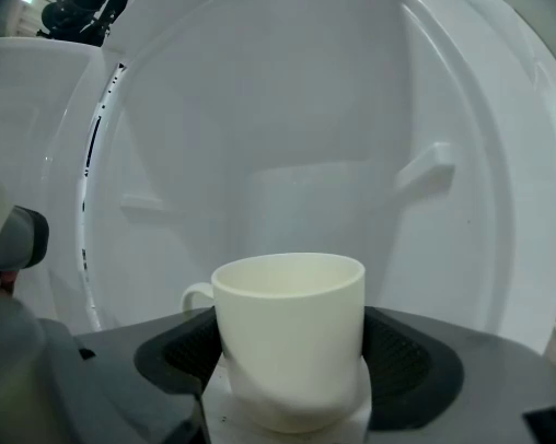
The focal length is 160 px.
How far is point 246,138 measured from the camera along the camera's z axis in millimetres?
223

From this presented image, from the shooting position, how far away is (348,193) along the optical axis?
0.580 ft

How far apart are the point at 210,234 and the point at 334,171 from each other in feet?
0.58

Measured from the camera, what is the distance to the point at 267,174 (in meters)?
0.22

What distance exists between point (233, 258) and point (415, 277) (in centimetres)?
21.5

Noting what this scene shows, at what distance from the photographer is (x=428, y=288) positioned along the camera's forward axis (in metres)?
0.06

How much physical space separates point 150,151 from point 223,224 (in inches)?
5.19

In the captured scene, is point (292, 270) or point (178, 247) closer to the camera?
point (292, 270)

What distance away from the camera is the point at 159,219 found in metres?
0.15

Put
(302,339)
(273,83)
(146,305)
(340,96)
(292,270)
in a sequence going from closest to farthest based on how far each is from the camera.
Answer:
(302,339) → (292,270) → (146,305) → (340,96) → (273,83)

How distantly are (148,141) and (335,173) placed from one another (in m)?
0.20

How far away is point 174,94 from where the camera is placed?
0.499 ft

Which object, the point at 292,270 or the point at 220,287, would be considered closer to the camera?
the point at 220,287

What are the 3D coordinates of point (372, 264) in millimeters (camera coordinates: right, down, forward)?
(102, 45, 158)

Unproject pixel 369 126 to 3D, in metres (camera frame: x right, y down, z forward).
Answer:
(0.099, -0.108, 0.154)

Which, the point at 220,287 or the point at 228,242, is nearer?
the point at 220,287

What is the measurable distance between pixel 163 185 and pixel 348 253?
218 mm

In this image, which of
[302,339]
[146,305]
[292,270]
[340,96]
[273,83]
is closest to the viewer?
[302,339]

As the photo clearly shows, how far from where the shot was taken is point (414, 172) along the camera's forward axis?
2.99 inches

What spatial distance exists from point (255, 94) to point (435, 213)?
23.9 cm

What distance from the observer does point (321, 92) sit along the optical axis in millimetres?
165

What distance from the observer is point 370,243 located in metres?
0.16

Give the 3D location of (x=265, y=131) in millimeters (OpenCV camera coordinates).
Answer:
(-18, -124, 213)
